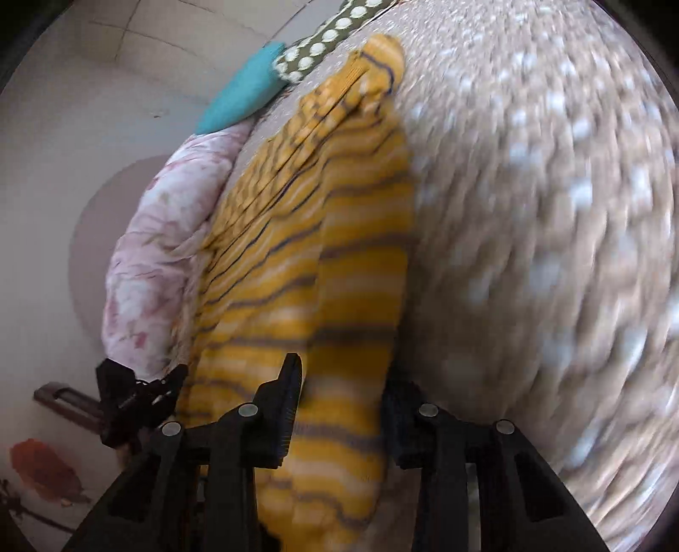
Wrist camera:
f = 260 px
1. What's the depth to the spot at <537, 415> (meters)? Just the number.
0.066
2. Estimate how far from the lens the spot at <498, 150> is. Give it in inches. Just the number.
3.3
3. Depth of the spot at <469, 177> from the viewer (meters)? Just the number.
0.093
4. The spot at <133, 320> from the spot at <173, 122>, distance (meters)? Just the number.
1.882
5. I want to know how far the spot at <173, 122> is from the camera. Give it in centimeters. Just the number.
148.1
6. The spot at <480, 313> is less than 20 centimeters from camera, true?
Yes
